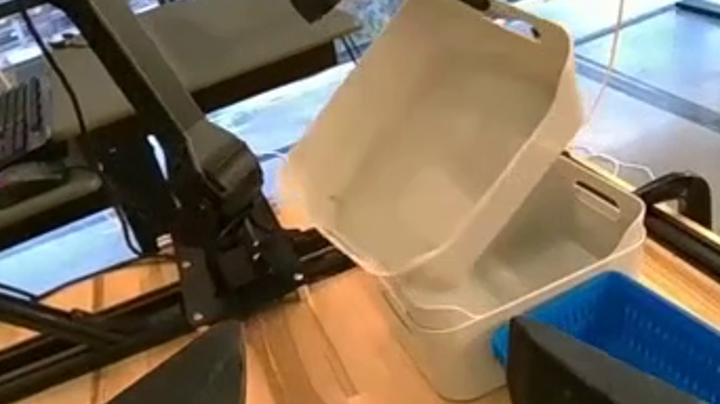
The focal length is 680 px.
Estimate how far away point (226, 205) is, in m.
0.644
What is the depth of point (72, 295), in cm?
80.0
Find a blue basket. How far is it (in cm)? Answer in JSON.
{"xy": [607, 312], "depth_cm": 51.0}
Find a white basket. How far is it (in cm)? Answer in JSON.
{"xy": [420, 158], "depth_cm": 56.3}
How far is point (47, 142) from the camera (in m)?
1.005
